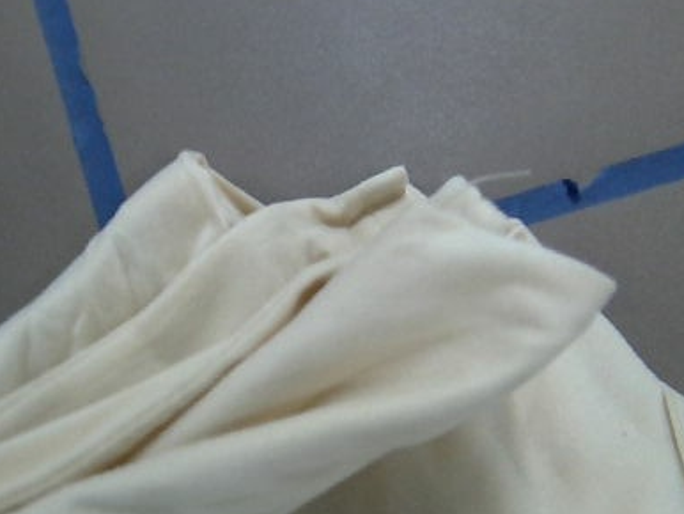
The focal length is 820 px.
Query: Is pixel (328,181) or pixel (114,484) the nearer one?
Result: pixel (114,484)
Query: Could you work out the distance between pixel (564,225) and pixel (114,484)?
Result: 14.3 cm
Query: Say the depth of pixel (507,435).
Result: 21.2 cm
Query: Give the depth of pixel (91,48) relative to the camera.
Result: 25.5 cm
